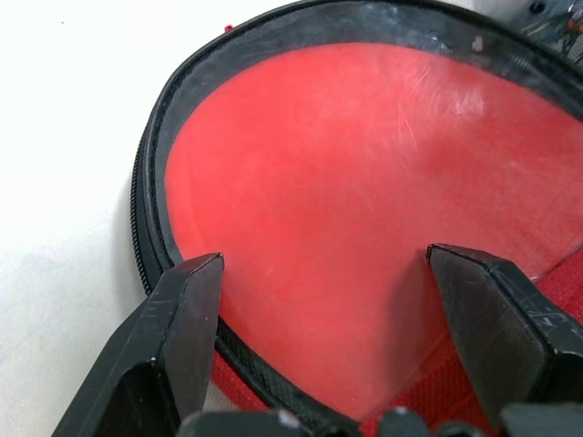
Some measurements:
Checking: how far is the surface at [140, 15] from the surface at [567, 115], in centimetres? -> Around 21.4 centimetres, point to point.
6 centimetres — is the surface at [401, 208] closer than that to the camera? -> no
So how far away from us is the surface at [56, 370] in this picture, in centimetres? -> Looks like 9.9 centimetres.
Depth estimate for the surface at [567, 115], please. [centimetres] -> Around 13.6 centimetres.
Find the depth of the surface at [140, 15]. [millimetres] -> Depth: 197 millimetres.
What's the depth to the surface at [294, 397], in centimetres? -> About 8.6 centimetres.
